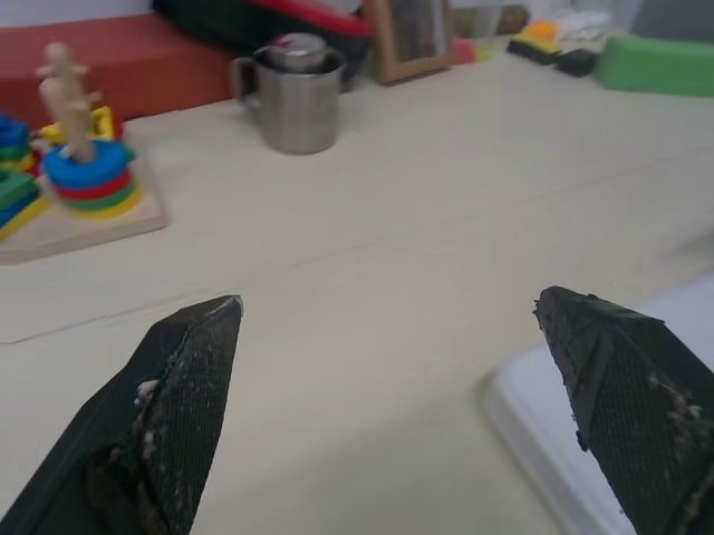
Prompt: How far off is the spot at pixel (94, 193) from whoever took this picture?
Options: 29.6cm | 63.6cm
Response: 29.6cm

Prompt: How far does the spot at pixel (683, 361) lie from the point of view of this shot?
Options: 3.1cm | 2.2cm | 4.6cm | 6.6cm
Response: 6.6cm

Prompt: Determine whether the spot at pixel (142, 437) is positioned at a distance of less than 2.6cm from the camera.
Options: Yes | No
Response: No

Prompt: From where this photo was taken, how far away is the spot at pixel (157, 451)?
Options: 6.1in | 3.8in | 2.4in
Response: 2.4in

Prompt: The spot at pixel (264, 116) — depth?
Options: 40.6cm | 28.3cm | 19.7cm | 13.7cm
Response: 40.6cm

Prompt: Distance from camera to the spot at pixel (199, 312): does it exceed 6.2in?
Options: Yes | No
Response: No

